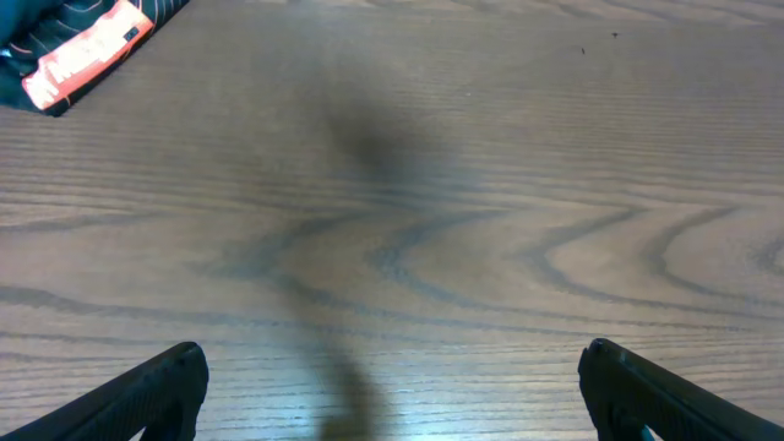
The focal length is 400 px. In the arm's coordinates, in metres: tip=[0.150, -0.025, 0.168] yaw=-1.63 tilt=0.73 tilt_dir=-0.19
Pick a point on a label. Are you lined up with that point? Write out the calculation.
Label: at (91, 52)
Where the gripper would land, going straight down: (363, 340)
Error right in the picture ≈ -0.200 m
Error up in the picture ≈ 0.198 m
Picture right, in the arm's axes = (cos(yaw), sin(yaw)) = (cos(-1.63), sin(-1.63)) = (-0.059, -0.998)
Picture up, in the arm's axes = (-sin(yaw), cos(yaw)) = (0.998, -0.059)
Move = error right × picture right + error up × picture up = -0.200 × (-0.059, -0.998) + 0.198 × (0.998, -0.059) = (0.209, 0.188) m
New position = tip + move = (0.150, -0.025) + (0.209, 0.188) = (0.359, 0.163) m
Length of the move = √(0.209² + 0.188²) = 0.281 m
Lined up (within 0.02 m)? 0.281 ≥ 0.02, so no
